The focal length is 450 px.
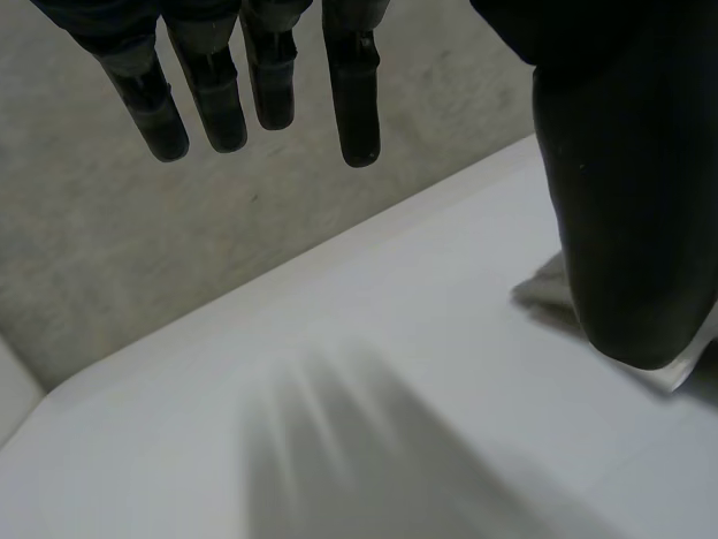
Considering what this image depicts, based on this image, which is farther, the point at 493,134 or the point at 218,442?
the point at 493,134

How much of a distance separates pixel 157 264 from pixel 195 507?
440 mm

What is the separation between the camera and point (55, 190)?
547 millimetres

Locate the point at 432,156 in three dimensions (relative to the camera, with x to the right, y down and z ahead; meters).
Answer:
(0.112, -0.173, 0.690)

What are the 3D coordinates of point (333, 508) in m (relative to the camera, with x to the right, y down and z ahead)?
(-0.010, 0.096, 0.179)

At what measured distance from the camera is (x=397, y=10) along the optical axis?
635 millimetres

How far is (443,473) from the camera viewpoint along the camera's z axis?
17.6 cm

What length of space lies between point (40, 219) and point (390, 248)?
1.405 ft

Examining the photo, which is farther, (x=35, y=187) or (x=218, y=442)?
(x=35, y=187)

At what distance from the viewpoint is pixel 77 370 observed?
0.587 metres

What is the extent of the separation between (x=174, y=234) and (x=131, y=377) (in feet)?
0.686

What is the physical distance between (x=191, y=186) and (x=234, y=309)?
0.182 meters

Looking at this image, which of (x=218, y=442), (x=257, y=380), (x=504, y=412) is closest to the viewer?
(x=504, y=412)

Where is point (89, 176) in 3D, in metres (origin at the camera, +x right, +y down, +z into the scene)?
(-0.334, -0.115, 0.556)

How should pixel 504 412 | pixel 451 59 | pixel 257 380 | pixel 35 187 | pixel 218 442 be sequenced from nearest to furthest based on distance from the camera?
pixel 504 412, pixel 218 442, pixel 257 380, pixel 35 187, pixel 451 59

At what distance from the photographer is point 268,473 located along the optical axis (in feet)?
0.709

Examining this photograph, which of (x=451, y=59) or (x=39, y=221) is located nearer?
(x=39, y=221)

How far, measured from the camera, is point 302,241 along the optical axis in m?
0.650

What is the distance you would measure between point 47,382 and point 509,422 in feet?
2.005

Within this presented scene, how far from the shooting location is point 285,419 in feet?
0.835

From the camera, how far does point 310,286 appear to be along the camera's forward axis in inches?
19.12

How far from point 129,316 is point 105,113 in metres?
0.258

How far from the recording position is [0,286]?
547mm
